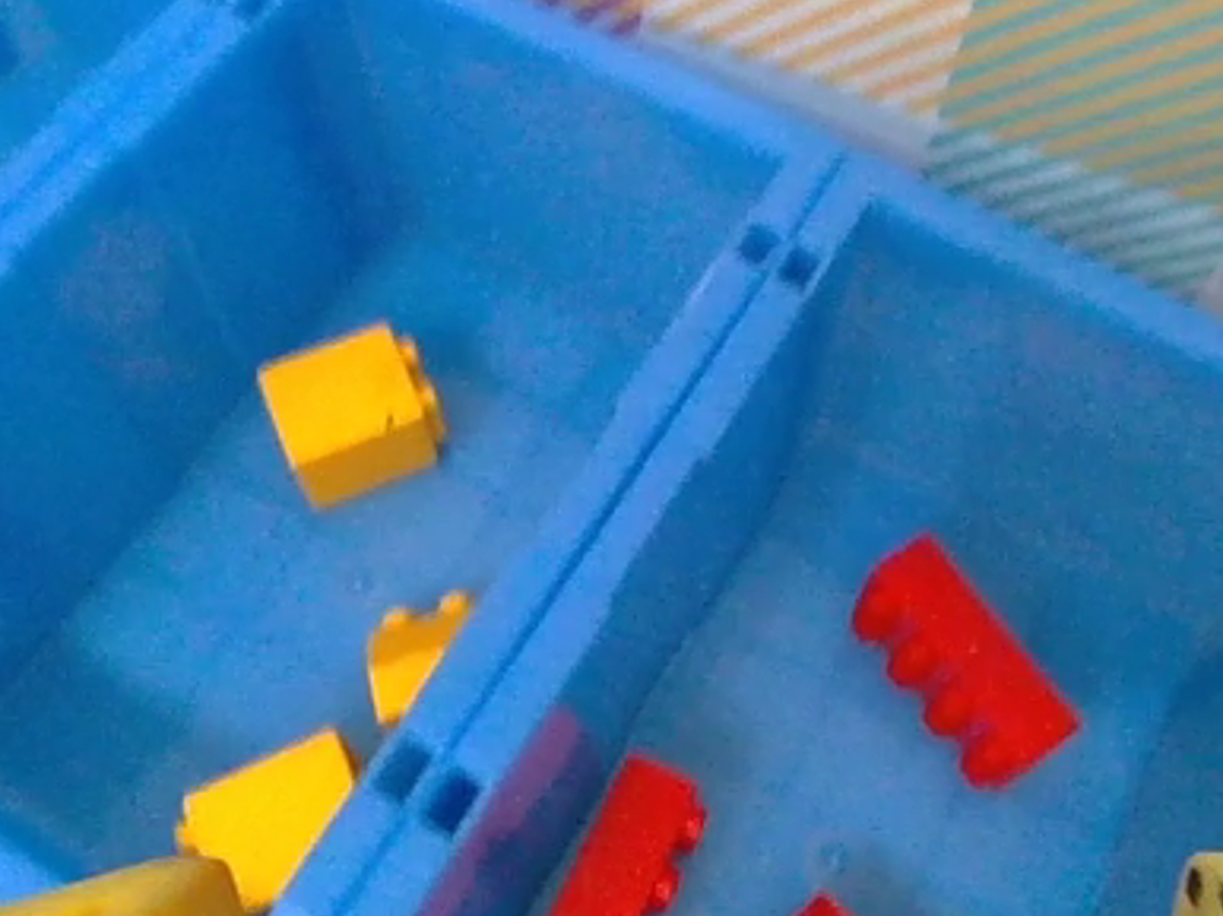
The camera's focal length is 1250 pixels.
Q: Suppose a fan blew on the small red lego located at (952, 654) from the side that faces away from the centre of the picture. Which way would it get pushed, left or right?
A: Left
Q: Which side of the frame should the arm head for if it wants to touch the small red lego located at (952, 654): right or left?
A: Right
